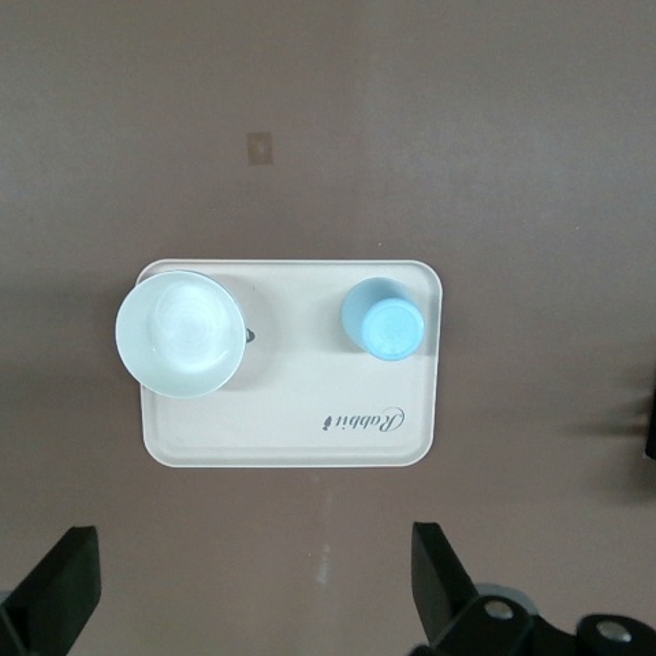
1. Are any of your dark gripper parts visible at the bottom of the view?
Yes, they are
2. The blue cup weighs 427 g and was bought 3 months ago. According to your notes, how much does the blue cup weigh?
427 g
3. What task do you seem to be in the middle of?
Arranging dishes on a tray
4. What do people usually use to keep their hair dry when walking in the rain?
An umbrella
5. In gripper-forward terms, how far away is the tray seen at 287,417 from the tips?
0.399m
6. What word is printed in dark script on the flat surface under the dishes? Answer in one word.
Rabbit
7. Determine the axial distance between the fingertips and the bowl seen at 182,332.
0.365m
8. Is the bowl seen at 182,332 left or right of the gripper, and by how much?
left: 0.098m
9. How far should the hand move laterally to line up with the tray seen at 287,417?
right: 0.006m
